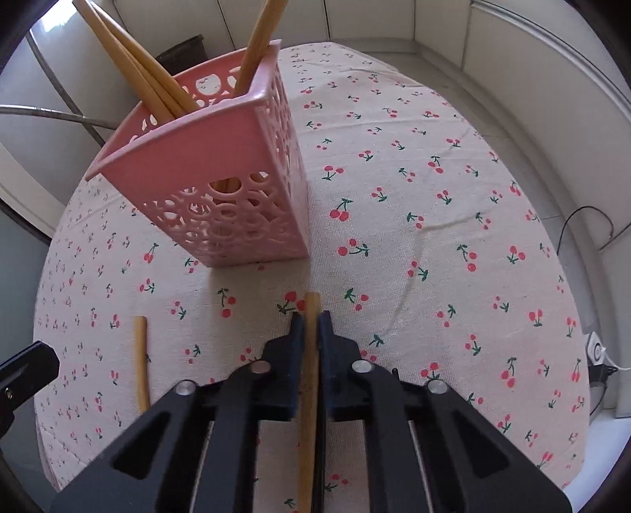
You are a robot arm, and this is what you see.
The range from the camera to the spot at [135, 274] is 16 centimeters.
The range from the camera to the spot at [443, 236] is 14 centimeters.
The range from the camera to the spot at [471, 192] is 14 centimeters.
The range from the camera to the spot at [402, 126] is 18 centimeters.
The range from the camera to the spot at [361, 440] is 10 centimeters.
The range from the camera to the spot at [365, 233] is 14 centimeters.
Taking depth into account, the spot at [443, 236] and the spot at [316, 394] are 12 centimeters apart.
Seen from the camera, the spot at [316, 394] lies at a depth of 11 centimeters.
